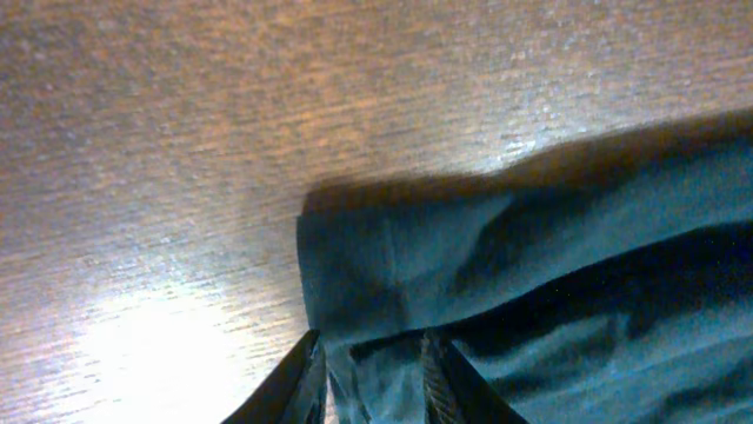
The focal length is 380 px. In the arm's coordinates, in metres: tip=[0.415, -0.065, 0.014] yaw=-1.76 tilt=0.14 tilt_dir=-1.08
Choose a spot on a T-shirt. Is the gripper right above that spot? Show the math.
T-shirt: pixel (565, 236)
Going straight down, the gripper lands at: (369, 320)
Offset right in the image ≈ 0.052 m
Offset up in the image ≈ 0.024 m
Image right, in the arm's axes = (cos(yaw), sin(yaw)) = (cos(-1.76), sin(-1.76)) = (-0.188, -0.982)
Image up, in the arm's axes = (-sin(yaw), cos(yaw)) = (0.982, -0.188)
Move = offset right × image right + offset up × image up = 0.052 × (-0.188, -0.982) + 0.024 × (0.982, -0.188) = (0.014, -0.056) m
New position = tip + move = (0.415, -0.065) + (0.014, -0.056) = (0.429, -0.121) m
Distance to move = √(0.014² + (-0.056)²) = 0.058 m
Lined up (within 0.02 m)? 0.058 ≥ 0.02, so no
